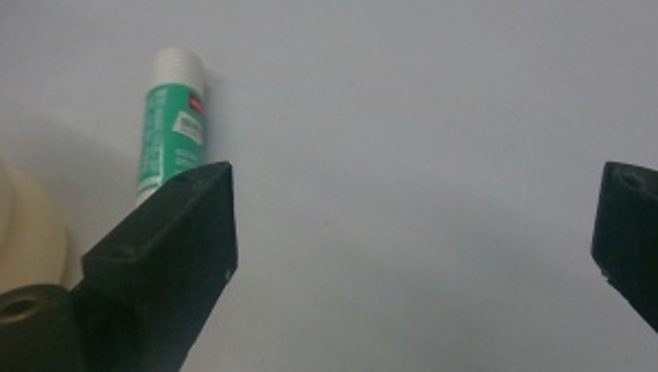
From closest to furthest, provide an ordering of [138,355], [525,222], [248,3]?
[138,355]
[525,222]
[248,3]

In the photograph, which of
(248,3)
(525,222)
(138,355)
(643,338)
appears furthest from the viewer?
(248,3)

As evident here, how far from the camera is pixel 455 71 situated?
0.747 feet

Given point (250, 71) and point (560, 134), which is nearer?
point (560, 134)

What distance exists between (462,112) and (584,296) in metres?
0.094

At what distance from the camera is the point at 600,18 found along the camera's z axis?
23.2cm

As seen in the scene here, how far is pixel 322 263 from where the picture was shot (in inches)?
7.31

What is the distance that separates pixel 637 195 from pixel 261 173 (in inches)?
6.17

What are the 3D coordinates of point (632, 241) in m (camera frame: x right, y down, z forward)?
(0.056, 0.010, 0.083)

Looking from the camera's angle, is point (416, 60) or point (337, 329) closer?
point (337, 329)

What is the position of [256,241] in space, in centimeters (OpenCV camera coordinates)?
(-2.8, 2.2, 19.5)

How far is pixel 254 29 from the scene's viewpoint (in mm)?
267

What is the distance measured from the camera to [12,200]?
181 mm

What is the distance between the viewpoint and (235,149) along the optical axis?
0.222 meters

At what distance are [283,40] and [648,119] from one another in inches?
7.25

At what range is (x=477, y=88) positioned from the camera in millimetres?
220

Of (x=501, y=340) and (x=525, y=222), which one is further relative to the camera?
(x=525, y=222)

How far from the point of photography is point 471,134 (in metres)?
0.206

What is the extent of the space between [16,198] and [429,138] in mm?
164

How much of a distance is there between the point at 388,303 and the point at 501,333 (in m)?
0.040

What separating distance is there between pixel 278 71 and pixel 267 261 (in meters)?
0.105

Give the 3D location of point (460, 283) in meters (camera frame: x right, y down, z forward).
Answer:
(0.048, 0.036, 0.173)

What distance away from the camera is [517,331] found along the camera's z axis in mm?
160
